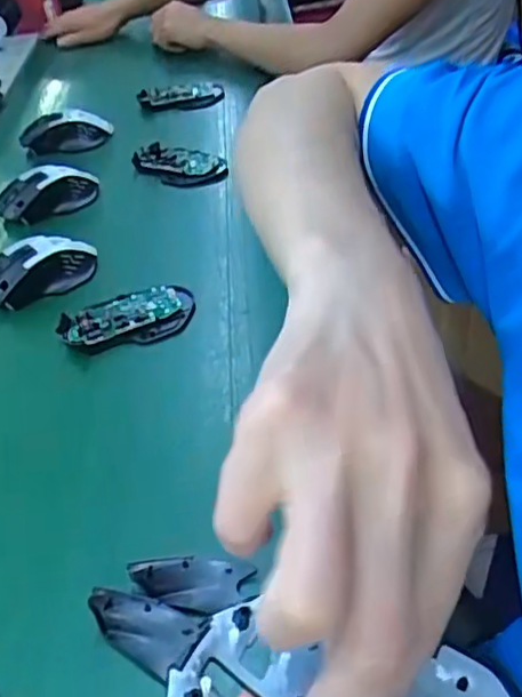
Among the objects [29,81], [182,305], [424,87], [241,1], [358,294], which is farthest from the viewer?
[241,1]

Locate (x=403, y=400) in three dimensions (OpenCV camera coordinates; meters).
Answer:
(0.037, 0.014, 0.180)

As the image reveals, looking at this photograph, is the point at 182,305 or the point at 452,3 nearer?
the point at 182,305

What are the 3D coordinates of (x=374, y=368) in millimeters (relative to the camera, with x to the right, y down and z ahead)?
(31, 6, 188)

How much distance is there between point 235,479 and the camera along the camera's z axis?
181mm

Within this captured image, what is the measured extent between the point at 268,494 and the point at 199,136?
752 millimetres

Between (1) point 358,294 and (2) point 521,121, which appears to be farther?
(2) point 521,121

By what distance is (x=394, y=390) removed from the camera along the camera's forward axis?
0.599 feet

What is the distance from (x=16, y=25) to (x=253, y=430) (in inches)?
57.11

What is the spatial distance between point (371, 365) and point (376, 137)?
19.3 centimetres

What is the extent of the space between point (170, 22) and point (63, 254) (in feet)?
1.844

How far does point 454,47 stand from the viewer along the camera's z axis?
40.23 inches

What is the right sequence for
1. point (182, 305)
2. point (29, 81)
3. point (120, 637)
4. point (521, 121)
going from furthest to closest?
point (29, 81) → point (182, 305) → point (120, 637) → point (521, 121)

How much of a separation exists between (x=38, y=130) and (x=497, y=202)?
0.710 m

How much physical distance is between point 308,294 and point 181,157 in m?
0.646

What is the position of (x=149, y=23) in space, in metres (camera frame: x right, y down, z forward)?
(-0.179, -0.521, 1.150)

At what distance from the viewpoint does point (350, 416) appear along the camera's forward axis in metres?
0.173

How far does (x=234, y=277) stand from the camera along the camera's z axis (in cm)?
64.0

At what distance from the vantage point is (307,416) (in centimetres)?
17.1

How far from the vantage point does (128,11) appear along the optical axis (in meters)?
1.131

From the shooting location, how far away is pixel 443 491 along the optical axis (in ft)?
0.561

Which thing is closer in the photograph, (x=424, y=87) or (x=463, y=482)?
(x=463, y=482)

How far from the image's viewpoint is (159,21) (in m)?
1.054
